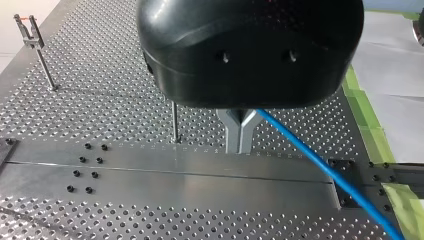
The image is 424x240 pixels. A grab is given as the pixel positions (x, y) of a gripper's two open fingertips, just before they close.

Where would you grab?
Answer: [[7, 33], [43, 19]]

